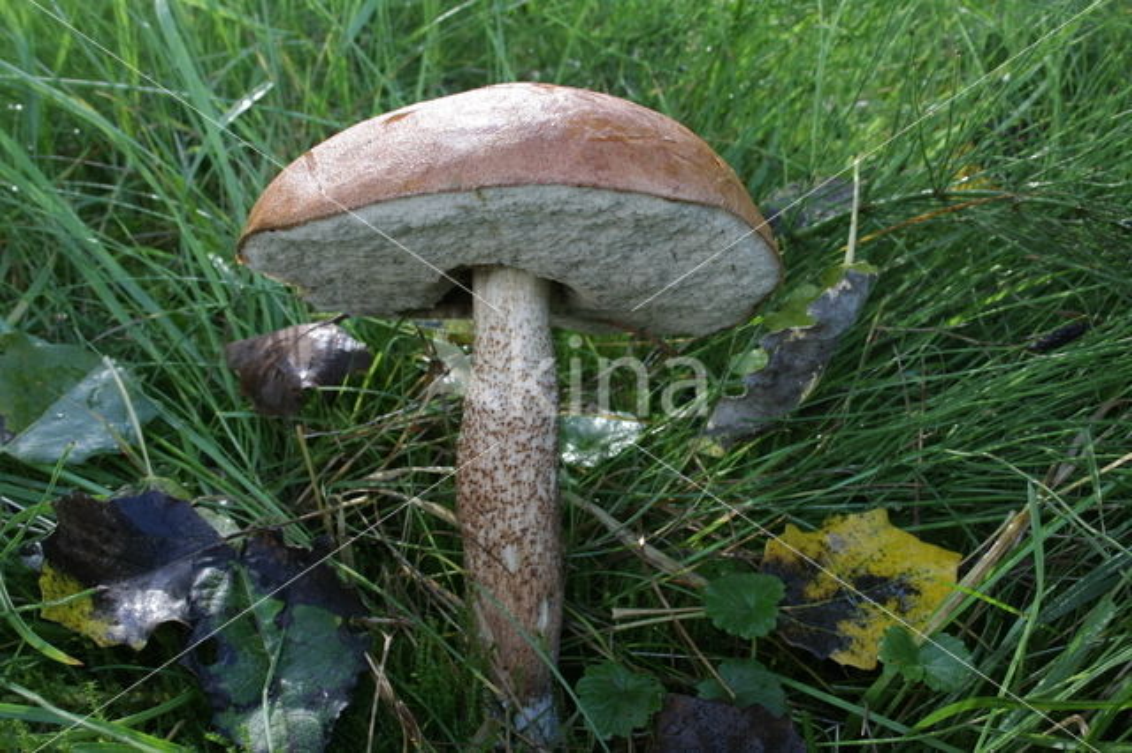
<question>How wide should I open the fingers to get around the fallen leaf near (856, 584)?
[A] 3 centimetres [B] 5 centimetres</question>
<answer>[B] 5 centimetres</answer>
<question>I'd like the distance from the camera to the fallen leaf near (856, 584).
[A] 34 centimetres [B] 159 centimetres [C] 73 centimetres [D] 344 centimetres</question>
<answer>[A] 34 centimetres</answer>
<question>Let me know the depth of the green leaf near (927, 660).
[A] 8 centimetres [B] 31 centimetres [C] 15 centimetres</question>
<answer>[B] 31 centimetres</answer>
